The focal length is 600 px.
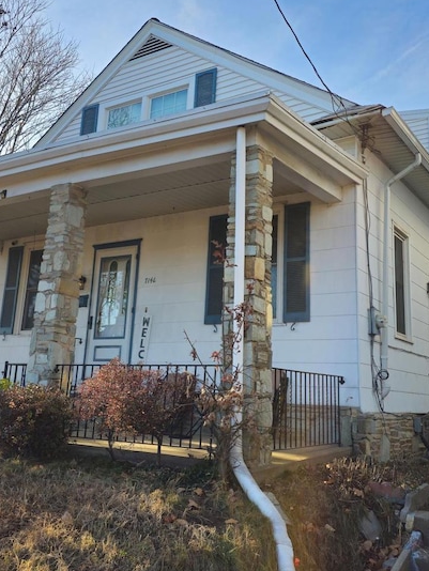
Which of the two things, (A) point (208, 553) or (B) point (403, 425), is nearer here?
(A) point (208, 553)

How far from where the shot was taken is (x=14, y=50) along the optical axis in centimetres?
1696

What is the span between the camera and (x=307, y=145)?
635 cm

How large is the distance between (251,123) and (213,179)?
6.21ft

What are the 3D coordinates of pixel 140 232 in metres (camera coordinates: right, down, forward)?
(-1.16, -0.84, 9.38)

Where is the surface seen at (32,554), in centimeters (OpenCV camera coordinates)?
(-101, 149, 341)

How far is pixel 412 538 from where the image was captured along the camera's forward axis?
4.84 m

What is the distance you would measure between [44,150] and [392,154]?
14.9 ft

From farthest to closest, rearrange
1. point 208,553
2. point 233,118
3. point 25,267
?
point 25,267 > point 233,118 > point 208,553

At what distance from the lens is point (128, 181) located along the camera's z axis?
291 inches

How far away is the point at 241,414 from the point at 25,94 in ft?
50.1

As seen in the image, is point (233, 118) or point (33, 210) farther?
point (33, 210)

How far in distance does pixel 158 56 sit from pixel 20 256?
4.37 metres

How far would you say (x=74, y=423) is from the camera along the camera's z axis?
23.3 ft

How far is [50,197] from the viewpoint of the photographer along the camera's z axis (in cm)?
778

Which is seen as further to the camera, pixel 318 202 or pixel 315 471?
pixel 318 202

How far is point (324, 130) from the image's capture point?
25.6ft

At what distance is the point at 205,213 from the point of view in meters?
8.72

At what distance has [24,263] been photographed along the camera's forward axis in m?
10.9

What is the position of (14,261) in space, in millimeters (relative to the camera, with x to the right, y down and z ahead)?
(-3679, -453, 11061)

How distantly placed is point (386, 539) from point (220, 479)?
1567 mm

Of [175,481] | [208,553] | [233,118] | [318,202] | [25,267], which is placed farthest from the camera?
[25,267]

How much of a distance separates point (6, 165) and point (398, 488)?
5.90m
